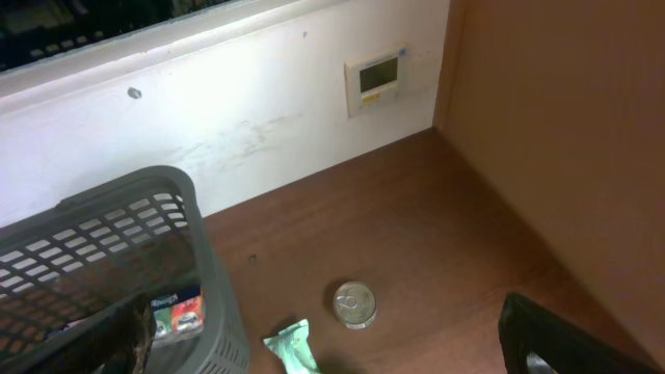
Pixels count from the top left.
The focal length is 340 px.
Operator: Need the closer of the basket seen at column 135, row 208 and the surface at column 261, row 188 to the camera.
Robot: the basket seen at column 135, row 208
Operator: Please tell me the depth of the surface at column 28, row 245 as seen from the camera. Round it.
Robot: roughly 47 cm
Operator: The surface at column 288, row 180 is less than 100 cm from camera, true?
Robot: yes
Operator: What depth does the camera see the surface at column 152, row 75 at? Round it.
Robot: roughly 49 cm
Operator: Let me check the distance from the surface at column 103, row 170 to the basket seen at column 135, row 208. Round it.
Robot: roughly 13 cm
